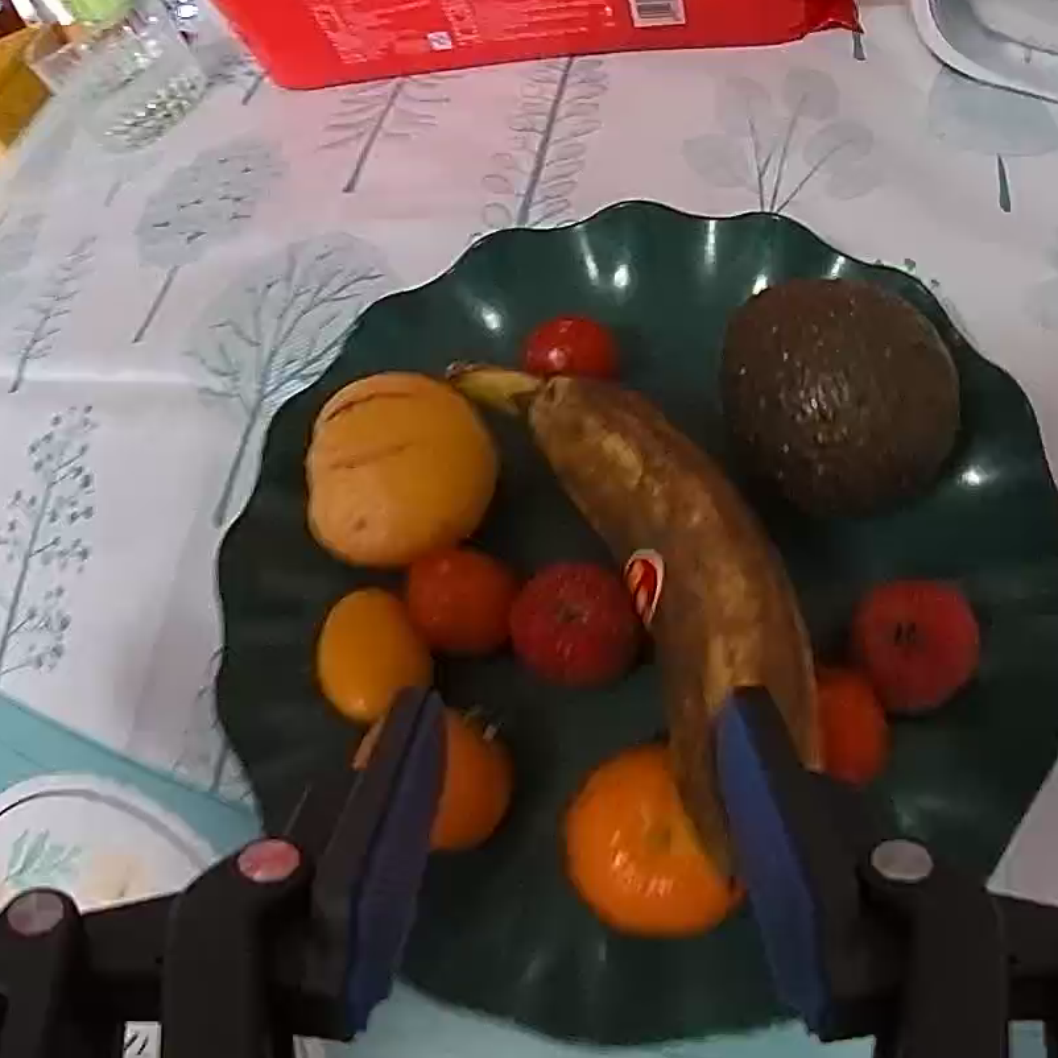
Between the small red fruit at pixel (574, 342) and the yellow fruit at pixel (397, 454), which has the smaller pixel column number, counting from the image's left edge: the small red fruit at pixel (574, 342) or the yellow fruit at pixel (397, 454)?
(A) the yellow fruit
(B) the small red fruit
(A) the yellow fruit

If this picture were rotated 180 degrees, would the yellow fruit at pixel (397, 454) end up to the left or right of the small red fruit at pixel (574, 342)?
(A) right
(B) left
(A) right

